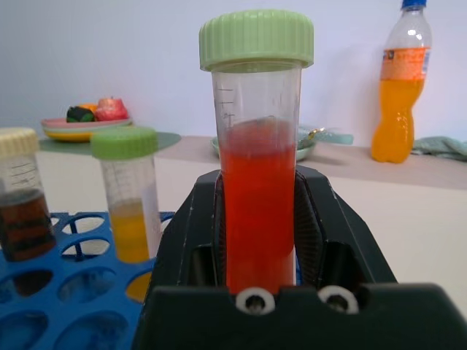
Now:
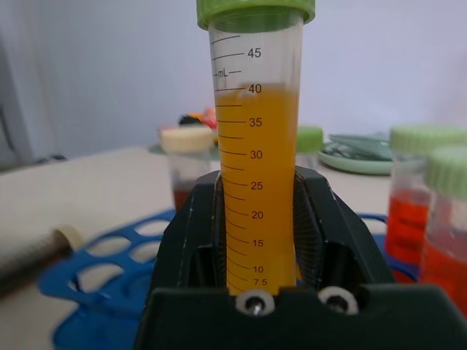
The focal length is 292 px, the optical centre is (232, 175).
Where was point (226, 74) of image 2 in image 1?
moved
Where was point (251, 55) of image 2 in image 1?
moved
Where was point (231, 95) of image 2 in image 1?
moved
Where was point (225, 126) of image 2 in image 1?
moved
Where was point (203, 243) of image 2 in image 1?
on the gripper
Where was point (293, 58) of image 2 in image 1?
moved
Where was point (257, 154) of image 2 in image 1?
moved
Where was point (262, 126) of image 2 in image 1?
moved
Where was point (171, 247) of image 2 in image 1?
on the gripper
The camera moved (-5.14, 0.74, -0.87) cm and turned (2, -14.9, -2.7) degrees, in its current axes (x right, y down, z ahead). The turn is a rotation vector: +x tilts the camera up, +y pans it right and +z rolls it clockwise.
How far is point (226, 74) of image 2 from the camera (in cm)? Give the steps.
Match in image 1: it moved, so can't triangulate
Depth ≈ 7.9 cm
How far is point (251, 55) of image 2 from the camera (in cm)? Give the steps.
Match in image 1: it moved, so can't triangulate
Depth ≈ 7.4 cm
